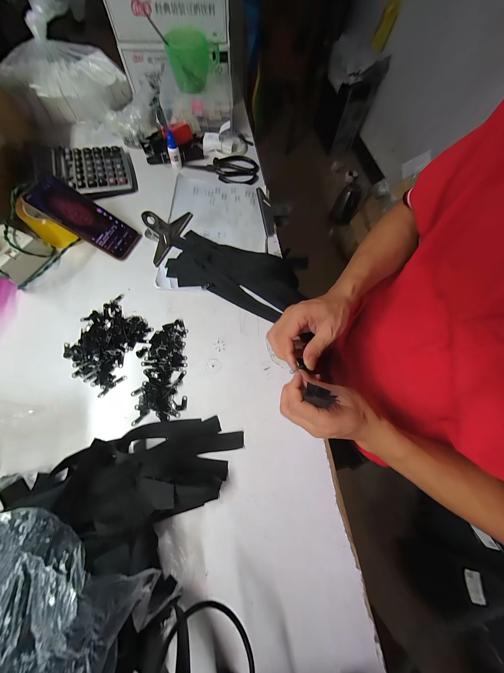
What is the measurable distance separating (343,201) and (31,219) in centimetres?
162.9

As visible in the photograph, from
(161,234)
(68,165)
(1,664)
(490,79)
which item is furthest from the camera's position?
(490,79)

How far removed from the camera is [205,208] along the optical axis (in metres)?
0.482

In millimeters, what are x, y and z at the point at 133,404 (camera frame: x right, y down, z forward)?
(-185, 107, 333)

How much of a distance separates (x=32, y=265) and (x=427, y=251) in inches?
25.72

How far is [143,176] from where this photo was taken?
0.510 m

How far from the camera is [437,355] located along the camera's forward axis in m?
0.285

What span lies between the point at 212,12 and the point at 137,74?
229 mm

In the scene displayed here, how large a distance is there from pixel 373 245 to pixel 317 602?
0.497 meters

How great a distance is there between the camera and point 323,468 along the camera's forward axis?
1.027 feet

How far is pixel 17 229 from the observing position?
399mm

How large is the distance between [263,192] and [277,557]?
0.676 meters

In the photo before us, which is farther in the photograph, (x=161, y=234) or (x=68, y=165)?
(x=68, y=165)

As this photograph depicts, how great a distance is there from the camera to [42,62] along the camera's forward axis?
526 mm

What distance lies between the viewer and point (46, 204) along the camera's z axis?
0.367 meters

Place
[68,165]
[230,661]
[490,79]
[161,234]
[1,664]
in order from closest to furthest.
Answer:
1. [1,664]
2. [230,661]
3. [161,234]
4. [68,165]
5. [490,79]

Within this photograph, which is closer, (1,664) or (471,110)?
(1,664)

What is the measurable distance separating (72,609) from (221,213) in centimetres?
58.2

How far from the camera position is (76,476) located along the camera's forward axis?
26.8 centimetres

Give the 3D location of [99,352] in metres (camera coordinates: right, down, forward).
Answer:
(-0.253, 0.026, 0.353)

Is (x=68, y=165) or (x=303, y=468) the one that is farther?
(x=68, y=165)

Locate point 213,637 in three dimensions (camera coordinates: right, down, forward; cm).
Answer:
(-4.5, 35.7, 25.2)

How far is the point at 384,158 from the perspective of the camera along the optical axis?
59.16 inches
